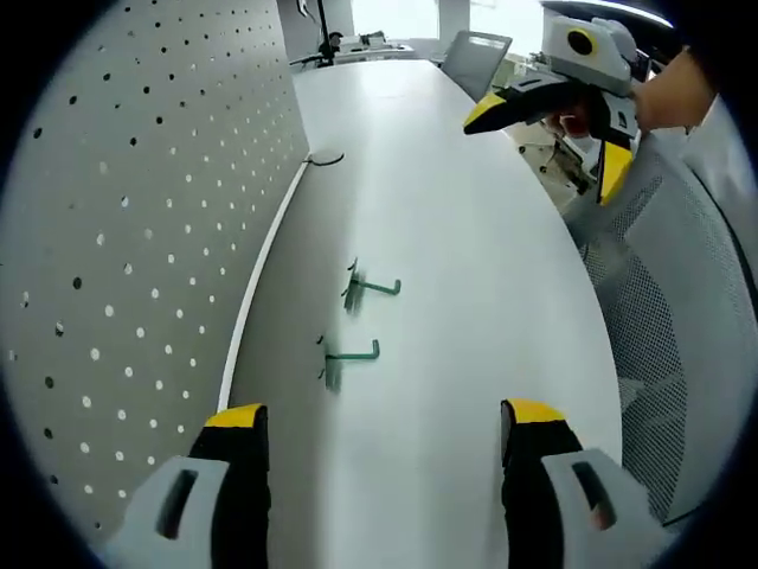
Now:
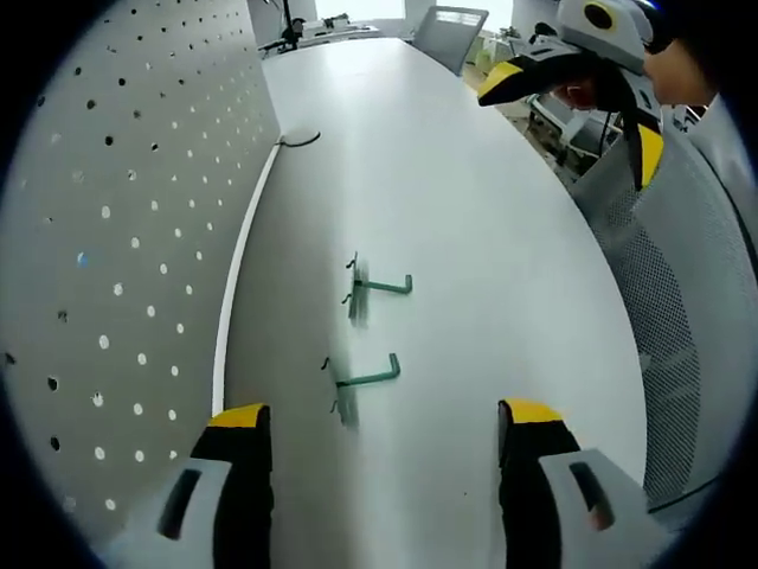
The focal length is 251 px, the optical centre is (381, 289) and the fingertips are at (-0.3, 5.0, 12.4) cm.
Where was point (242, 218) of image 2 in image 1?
[265, 231]
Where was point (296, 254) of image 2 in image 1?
[310, 258]
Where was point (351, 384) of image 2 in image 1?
[338, 358]
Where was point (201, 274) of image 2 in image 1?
[222, 284]
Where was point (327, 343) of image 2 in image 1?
[324, 327]
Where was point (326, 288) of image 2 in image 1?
[329, 288]
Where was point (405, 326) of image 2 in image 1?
[392, 320]
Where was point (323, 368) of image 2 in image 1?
[318, 342]
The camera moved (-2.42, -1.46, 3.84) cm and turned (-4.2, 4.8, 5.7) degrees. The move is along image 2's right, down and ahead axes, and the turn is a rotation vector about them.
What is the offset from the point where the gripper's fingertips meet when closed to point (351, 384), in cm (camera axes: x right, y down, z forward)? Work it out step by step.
Match in image 1: (338, 358)
Lens distortion: small
With the camera's turn undone = (338, 358) rotated by (4.2, -4.8, -5.7) degrees = (323, 345)
Shift in y = 345 − 384 = -39 px
Pixels from centre = 345 − 289 = 56 px
Depth = (focal length × move down − pixels from centre × move ahead) / shift = (251 × (-1.46) − 56 × 3.84) / (-39) = (-366.46 − 215.04) / (-39) = -581.5 / (-39) = 14.9 cm
Right of the camera ≈ -1.9 cm
Down from the camera ≈ 6.0 cm
From the fingertips = (right, down, depth) − fingertips = (-1.9, 6.0, 14.9) − (-0.3, 5.0, 12.4) = (-1.6, 1.0, 2.5) cm
Between the fingers? no
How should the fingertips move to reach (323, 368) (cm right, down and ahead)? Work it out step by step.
Match in image 1: (318, 342)
Lens distortion: small
With the camera's turn undone = (318, 342) rotated by (4.2, -4.8, -5.7) degrees = (301, 331)
Shift in y = 331 − 368 = -37 px
Pixels from centre = 331 − 289 = 42 px
Depth = (focal length × move down − pixels from centre × move ahead) / shift = (251 × (-1.46) − 42 × 3.84) / (-37) = (-366.46 − 161.28) / (-37) = -527.74 / (-37) = 14.3 cm
Right of the camera ≈ -3.5 cm
Down from the camera ≈ 4.7 cm
From the fingertips = (right, down, depth) − fingertips = (-3.5, 4.7, 14.3) − (-0.3, 5.0, 12.4) = (-3.2, -0.3, 1.9) cm
Between the fingers? no
